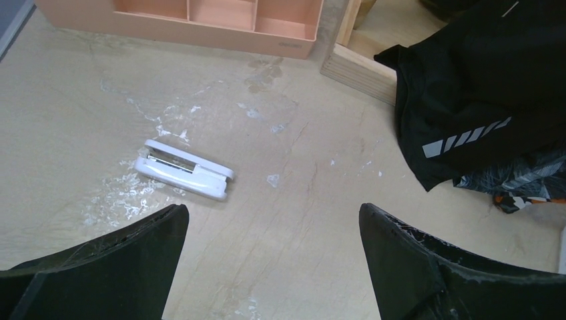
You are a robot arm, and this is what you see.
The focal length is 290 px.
What's the white stapler's width?
A) 1.9cm B) 3.9cm
B
Need the white stapler's length.
A) 19.6cm B) 9.1cm
B
What distance is the white stapler from the camera at?
A) 15.0cm B) 7.2cm C) 31.3cm
C
